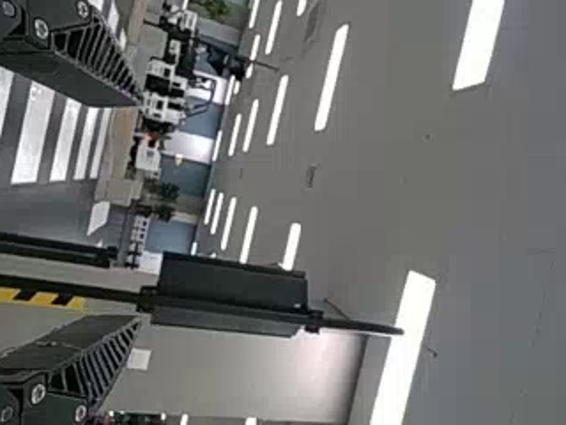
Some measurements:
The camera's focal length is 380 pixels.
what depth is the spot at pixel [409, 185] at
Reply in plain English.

Close to 2.65 metres.

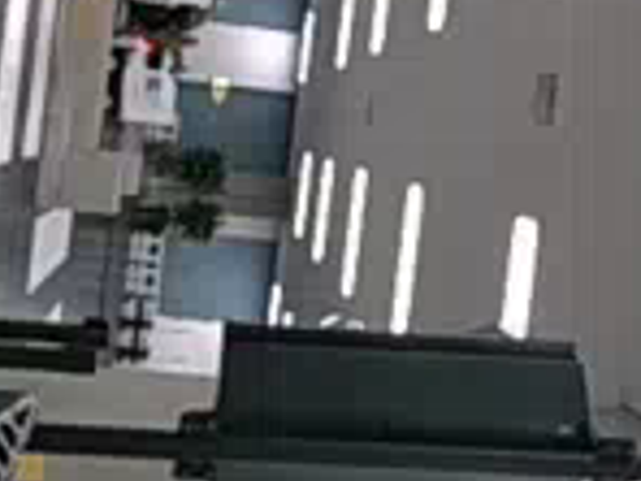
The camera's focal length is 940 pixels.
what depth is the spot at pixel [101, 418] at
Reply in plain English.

Close to 2.61 metres.

